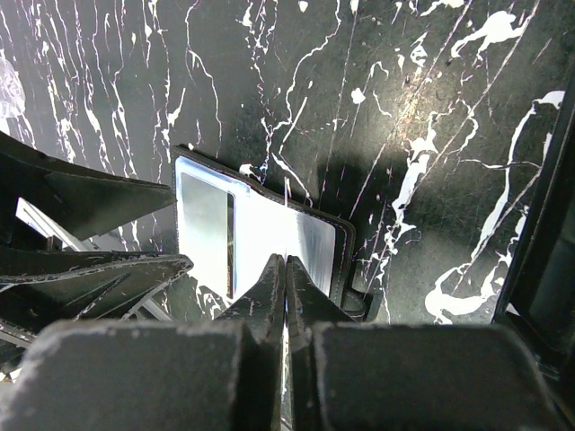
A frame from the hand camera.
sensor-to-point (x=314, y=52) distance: 16.1 cm
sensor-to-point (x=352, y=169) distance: 16.8 cm
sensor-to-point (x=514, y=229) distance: 13.1 cm
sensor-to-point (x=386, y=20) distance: 13.7 cm
